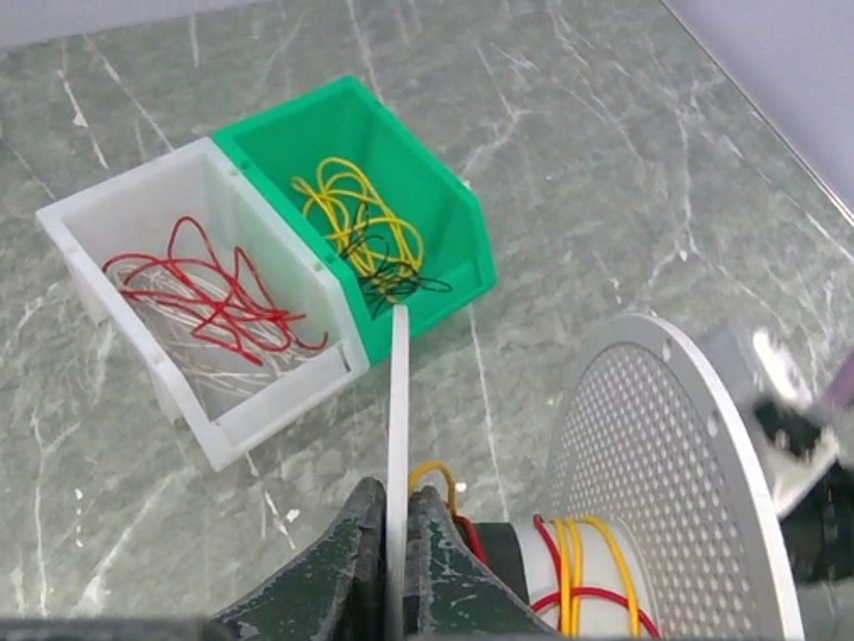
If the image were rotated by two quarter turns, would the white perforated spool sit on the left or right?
left

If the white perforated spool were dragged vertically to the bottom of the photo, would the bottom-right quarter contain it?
yes

